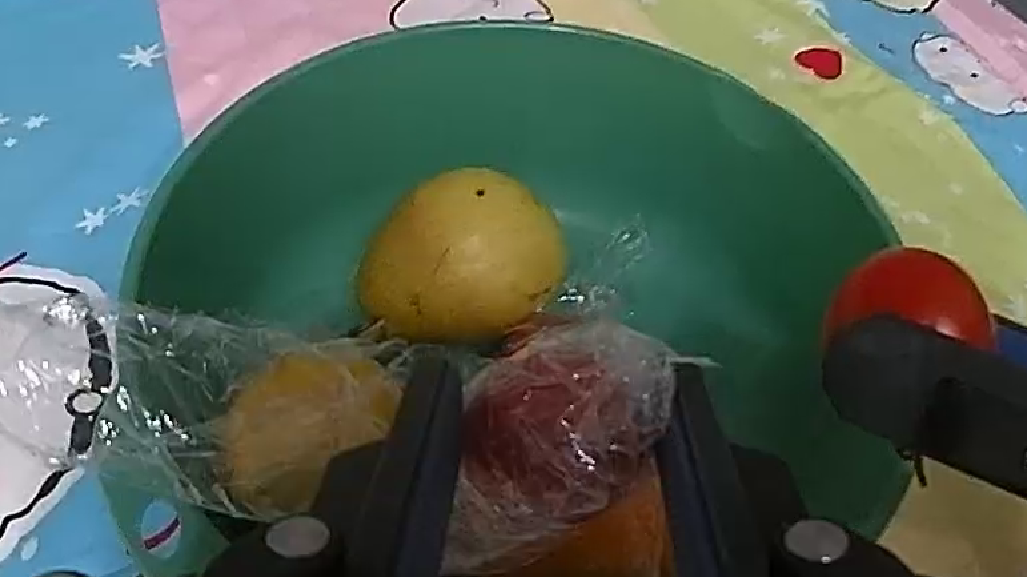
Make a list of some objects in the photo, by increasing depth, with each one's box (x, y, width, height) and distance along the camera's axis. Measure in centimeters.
- clear plastic bag: [442, 317, 233, 260]; 11.5 cm
- yellow pear: [356, 168, 210, 176]; 23.0 cm
- clear plastic bag: [545, 220, 105, 102]; 27.0 cm

